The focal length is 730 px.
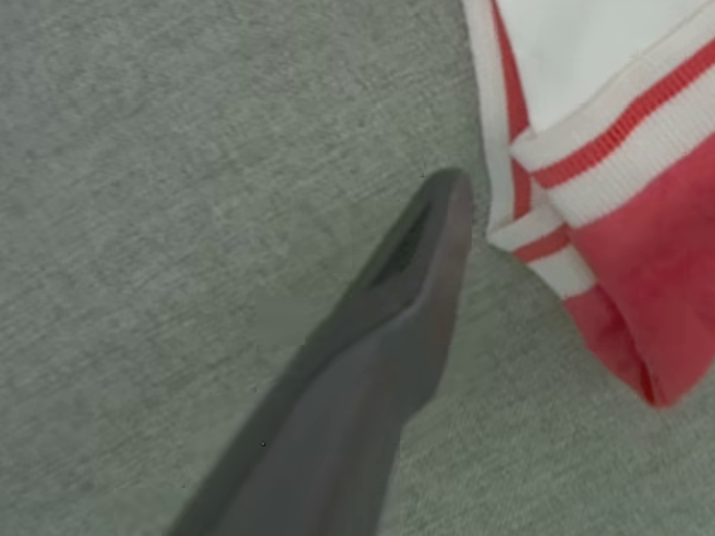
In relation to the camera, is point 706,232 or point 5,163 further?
point 5,163

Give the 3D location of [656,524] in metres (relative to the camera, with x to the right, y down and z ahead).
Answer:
(0.059, 0.052, 0.145)

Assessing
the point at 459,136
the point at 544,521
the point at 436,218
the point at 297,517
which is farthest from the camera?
the point at 544,521

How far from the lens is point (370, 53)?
4.88 inches

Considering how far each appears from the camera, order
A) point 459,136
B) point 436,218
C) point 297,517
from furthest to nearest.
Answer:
point 459,136, point 436,218, point 297,517

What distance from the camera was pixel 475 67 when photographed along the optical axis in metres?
0.121

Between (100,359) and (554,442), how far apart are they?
84 mm

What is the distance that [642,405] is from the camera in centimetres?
13.6

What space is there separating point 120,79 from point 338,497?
89 millimetres

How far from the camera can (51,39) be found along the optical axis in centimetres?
13.6

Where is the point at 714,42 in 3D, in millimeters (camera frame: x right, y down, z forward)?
(54, -34, 100)

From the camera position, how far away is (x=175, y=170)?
0.138 meters

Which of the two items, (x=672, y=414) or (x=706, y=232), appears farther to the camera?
(x=672, y=414)

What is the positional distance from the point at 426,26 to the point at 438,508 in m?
0.092

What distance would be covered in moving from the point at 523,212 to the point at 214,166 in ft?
0.175

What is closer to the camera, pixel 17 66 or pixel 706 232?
pixel 706 232

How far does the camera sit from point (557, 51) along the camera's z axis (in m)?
0.110

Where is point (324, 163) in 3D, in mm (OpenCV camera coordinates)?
(-5, -18, 132)

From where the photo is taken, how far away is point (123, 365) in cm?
15.2

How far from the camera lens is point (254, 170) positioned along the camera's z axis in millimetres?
135

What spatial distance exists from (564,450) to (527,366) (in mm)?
19

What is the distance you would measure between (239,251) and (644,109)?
0.245 ft

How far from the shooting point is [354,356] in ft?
0.261
